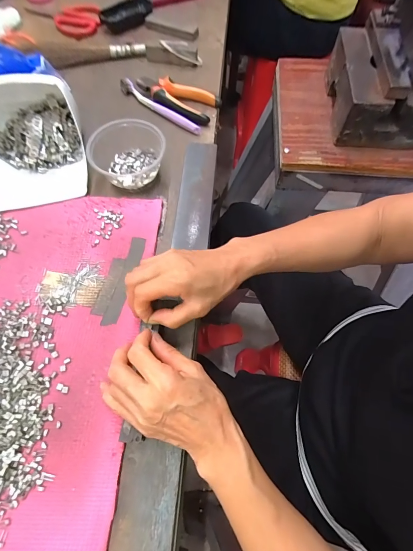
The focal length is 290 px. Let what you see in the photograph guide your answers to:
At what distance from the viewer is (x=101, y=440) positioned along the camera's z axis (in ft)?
0.951

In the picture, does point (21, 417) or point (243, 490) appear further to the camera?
point (21, 417)

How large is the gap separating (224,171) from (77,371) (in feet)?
4.250

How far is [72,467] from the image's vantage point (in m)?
0.279

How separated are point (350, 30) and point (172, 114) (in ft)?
1.173

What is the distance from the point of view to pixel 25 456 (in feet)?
0.920

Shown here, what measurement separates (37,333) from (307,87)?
654mm

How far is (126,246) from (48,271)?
0.338 ft

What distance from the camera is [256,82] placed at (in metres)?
1.159

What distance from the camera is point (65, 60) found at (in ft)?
1.818

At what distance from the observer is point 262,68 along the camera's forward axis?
3.585 feet

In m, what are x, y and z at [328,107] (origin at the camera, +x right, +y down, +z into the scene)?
(0.234, -0.320, 0.567)

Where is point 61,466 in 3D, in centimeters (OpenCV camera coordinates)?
(-14.5, 19.1, 27.9)

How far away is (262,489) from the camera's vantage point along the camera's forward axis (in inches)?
9.57

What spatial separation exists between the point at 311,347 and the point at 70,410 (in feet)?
1.372

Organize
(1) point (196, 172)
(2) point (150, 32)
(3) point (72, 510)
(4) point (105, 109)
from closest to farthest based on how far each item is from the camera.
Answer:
1. (3) point (72, 510)
2. (1) point (196, 172)
3. (4) point (105, 109)
4. (2) point (150, 32)

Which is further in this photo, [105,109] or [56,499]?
[105,109]

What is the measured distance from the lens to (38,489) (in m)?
0.269

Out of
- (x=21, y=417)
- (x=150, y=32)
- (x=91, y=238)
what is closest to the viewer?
(x=21, y=417)

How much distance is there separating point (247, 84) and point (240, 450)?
1.327 metres

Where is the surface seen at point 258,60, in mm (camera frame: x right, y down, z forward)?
(188, -766, 1073)

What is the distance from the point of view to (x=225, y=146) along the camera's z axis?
161.7cm
